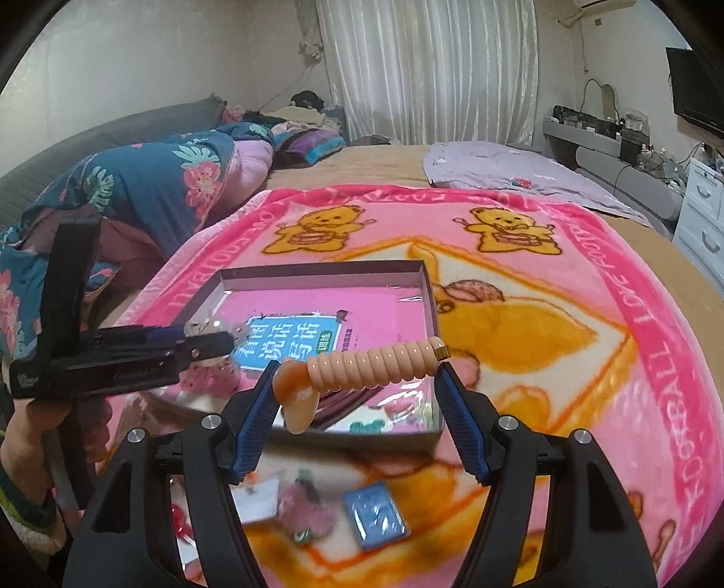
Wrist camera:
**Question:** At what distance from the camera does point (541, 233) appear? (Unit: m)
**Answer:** Looks like 0.444m.

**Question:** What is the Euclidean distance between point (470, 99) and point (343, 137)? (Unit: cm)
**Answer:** Approximately 128.1cm.

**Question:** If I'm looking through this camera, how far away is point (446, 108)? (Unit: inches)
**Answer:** 80.9in from the camera.

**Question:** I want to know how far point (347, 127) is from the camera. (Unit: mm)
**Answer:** About 2324mm from the camera.

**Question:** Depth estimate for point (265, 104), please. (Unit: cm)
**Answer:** I'd estimate 217.1cm.

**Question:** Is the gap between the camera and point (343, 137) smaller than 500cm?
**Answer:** Yep.

